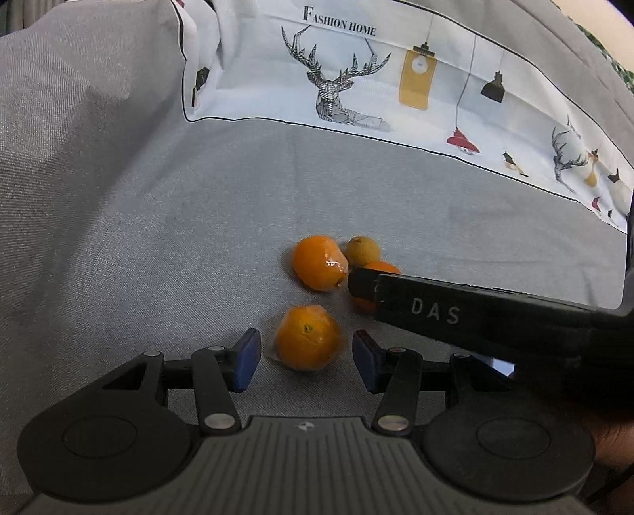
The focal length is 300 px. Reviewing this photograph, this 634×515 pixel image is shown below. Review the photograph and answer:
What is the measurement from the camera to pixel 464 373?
0.080m

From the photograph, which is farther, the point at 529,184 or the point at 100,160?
the point at 529,184

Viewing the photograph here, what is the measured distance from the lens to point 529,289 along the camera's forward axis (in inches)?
10.73

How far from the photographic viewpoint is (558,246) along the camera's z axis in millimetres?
346

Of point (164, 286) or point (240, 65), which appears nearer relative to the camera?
point (164, 286)

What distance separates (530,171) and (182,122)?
2.173 ft

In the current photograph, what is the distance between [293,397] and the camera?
162mm

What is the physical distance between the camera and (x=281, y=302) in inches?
7.89

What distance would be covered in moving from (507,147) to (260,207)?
0.561m

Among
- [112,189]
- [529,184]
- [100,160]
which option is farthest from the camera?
[529,184]

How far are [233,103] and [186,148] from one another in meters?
0.142

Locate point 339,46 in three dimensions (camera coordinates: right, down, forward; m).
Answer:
(0.049, -0.356, 0.385)

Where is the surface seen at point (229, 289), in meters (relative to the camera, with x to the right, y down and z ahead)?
(-0.055, 0.017, 0.197)

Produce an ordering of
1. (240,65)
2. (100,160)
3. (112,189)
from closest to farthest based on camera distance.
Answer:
(100,160) → (112,189) → (240,65)

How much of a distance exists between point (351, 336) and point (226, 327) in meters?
0.084

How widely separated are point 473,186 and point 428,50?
264 mm

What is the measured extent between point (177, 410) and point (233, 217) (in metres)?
0.157

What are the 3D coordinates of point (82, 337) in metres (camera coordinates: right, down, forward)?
(-0.142, 0.045, 0.139)

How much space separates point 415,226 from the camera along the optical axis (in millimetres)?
288

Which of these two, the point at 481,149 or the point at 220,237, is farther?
the point at 481,149

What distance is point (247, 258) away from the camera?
216 mm

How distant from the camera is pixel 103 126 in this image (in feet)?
0.450

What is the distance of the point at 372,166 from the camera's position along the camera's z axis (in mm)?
337
